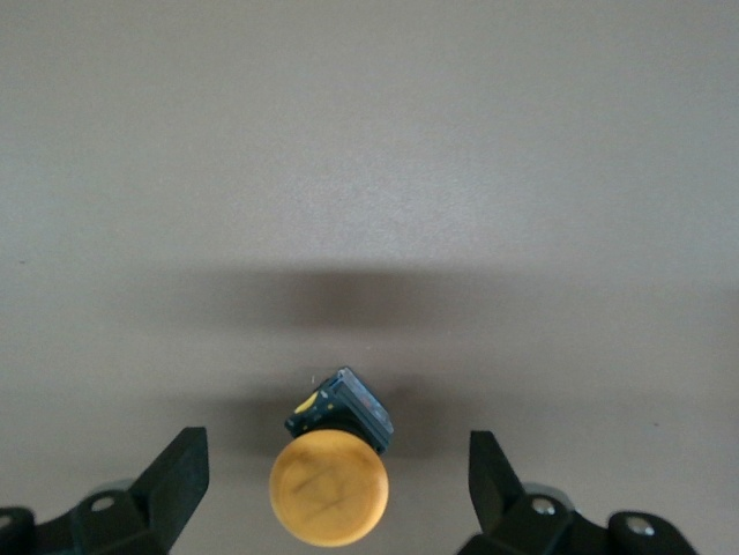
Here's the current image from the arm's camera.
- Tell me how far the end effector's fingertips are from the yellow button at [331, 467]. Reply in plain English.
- The yellow button at [331, 467] lies roughly 2.4 centimetres from the fingertips.
